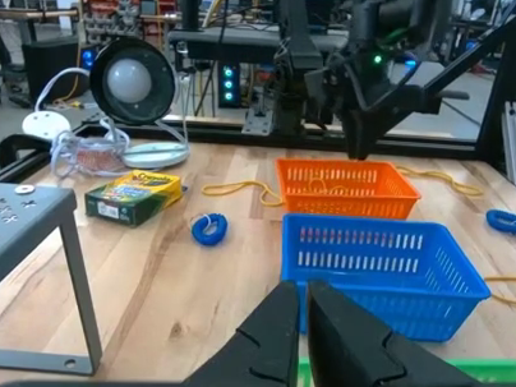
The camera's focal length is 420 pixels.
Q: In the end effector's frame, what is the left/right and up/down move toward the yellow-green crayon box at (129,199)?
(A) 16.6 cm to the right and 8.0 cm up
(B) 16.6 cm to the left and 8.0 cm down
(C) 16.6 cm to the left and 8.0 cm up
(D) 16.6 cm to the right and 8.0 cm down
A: (B)
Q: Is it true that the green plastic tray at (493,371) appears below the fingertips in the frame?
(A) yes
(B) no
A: (A)
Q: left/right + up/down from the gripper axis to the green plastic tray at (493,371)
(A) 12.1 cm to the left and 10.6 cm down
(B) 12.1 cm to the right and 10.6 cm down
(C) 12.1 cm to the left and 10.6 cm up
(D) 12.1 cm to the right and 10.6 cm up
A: (B)
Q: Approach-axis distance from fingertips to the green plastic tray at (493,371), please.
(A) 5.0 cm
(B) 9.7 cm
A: (B)
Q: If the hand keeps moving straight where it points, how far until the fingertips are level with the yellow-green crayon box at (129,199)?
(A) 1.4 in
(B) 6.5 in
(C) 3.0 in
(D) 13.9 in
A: (D)
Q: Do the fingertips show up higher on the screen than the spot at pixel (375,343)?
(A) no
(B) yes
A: (B)
